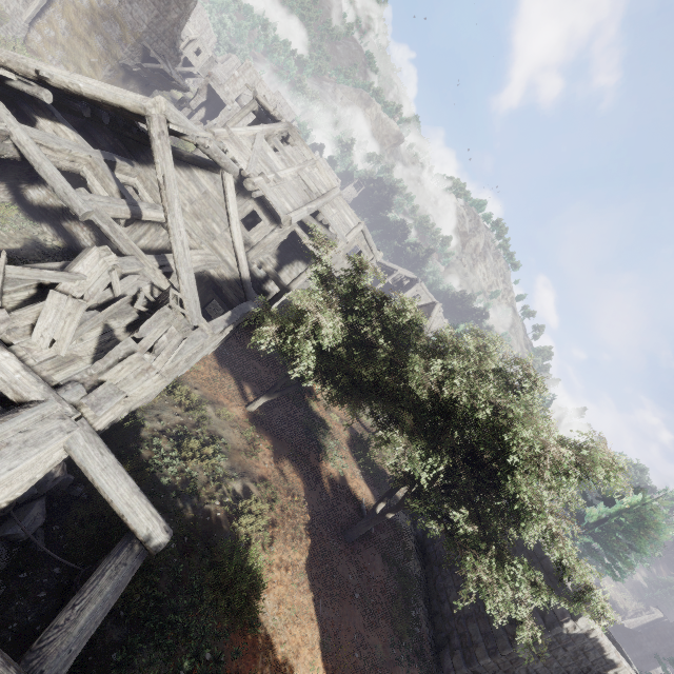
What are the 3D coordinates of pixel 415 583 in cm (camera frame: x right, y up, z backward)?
(305, -961, -1312)

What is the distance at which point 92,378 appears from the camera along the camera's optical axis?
591 cm

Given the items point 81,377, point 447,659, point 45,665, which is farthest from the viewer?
point 447,659

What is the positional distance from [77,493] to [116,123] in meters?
10.7

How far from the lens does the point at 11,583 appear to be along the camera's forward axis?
5727 millimetres

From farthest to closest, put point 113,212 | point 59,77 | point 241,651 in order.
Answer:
point 113,212, point 59,77, point 241,651

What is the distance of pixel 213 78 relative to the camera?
40312mm

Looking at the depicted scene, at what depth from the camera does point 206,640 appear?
6738 mm

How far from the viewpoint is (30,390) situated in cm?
488

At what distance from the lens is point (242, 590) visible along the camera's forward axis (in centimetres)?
781

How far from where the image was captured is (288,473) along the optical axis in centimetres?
1222

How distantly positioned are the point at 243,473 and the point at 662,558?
11351 centimetres

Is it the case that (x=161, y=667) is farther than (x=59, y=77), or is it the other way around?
(x=59, y=77)

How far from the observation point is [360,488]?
591 inches

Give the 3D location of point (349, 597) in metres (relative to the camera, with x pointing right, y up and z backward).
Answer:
(0.36, -7.73, -9.99)

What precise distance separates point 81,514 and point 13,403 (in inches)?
129

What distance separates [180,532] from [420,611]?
9810 millimetres

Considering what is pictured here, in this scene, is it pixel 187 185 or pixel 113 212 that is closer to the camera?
pixel 113 212

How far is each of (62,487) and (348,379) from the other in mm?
7434

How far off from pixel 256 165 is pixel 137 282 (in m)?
10.3

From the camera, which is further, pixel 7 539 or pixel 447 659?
pixel 447 659

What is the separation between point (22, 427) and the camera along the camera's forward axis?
452 centimetres

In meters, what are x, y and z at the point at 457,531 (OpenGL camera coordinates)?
(3.32, -5.36, -9.29)
